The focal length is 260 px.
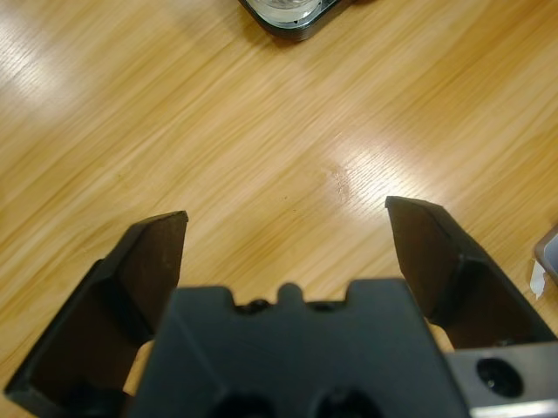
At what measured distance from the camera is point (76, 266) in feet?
0.727

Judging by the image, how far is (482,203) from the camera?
0.240m

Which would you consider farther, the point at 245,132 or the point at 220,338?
the point at 245,132

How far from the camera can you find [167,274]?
10.1 centimetres

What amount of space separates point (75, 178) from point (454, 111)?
33.9 cm

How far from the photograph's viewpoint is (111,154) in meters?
0.219

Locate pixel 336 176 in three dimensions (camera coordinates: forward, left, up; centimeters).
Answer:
(23.1, -4.7, 4.4)

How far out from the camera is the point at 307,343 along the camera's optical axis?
0.153ft

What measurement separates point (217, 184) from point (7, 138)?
0.602ft

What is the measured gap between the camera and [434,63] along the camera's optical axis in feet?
0.757

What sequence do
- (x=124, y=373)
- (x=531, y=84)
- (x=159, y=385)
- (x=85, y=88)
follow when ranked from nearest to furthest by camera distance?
(x=159, y=385) < (x=124, y=373) < (x=85, y=88) < (x=531, y=84)

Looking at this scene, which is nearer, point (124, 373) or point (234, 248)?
point (124, 373)

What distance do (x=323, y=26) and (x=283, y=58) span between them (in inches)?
1.64

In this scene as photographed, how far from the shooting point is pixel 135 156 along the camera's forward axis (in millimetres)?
220

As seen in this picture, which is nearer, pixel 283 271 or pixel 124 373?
pixel 124 373

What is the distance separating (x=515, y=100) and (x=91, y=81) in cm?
37.9

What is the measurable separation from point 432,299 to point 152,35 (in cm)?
27.7

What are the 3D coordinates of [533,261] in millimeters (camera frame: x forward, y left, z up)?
(246, -240, -35)

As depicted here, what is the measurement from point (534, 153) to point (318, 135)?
0.208 m

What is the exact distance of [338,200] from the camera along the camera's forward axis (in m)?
0.232

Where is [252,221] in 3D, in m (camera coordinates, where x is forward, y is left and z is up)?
(0.229, 0.029, 0.004)

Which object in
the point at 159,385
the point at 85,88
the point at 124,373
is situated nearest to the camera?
the point at 159,385

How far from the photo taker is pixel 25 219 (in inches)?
8.55
